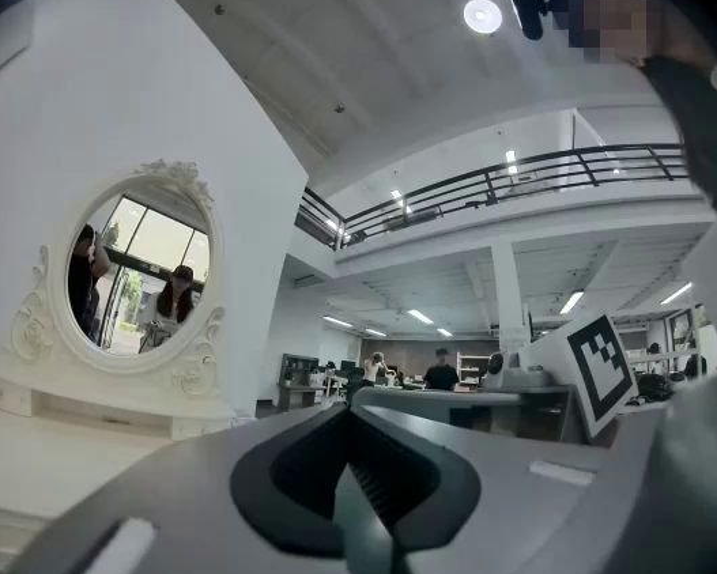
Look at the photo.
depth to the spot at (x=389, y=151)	3.90 m.
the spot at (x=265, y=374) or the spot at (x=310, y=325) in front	The spot at (x=265, y=374).
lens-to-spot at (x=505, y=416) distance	0.09 m.
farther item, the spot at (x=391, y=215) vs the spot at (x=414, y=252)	The spot at (x=391, y=215).
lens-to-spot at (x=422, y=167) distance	3.93 m.
